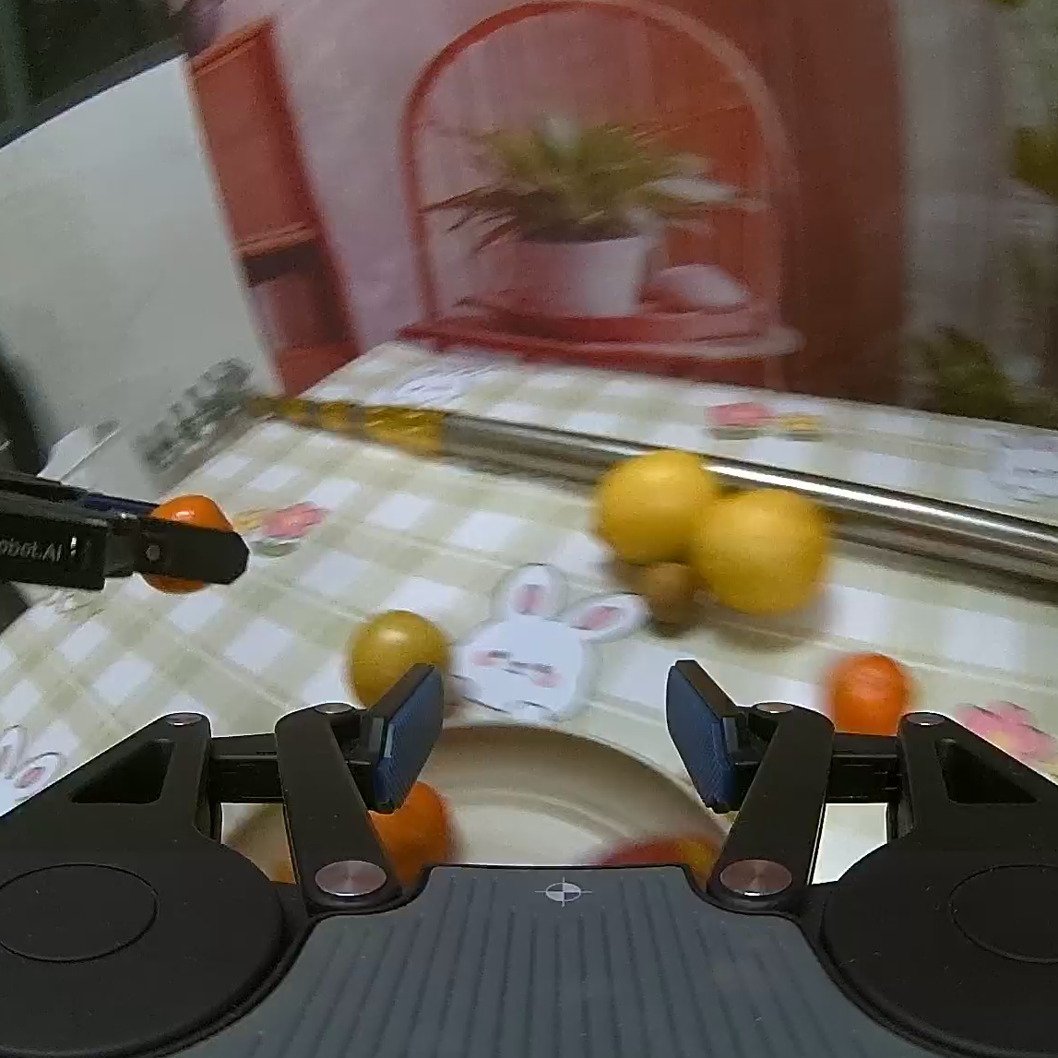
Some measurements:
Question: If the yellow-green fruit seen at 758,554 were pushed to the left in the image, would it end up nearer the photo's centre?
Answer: Yes

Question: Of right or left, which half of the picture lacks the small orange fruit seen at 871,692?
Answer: Left

